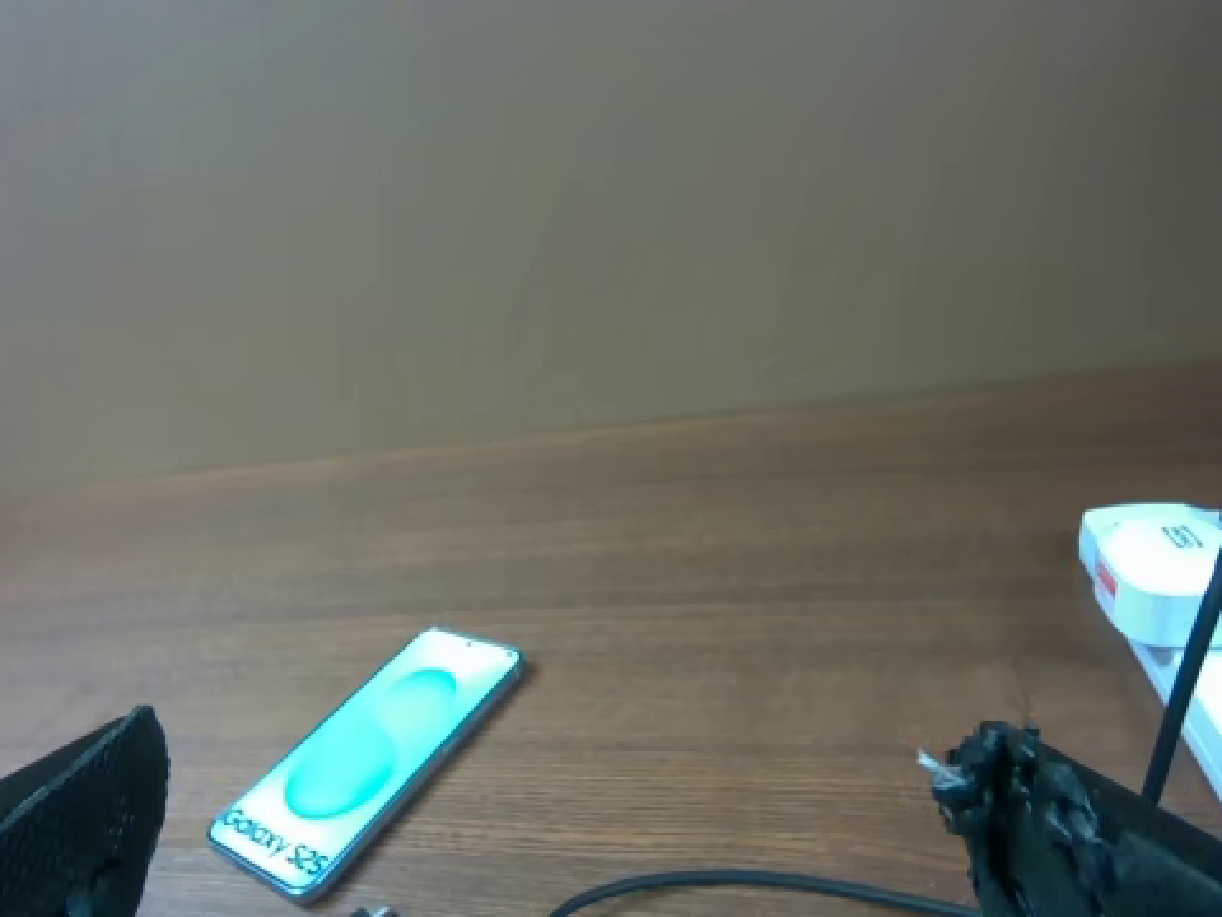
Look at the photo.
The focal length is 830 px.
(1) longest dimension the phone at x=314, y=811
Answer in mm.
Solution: approximately 143 millimetres
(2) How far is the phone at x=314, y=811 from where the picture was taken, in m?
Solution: approximately 0.335 metres
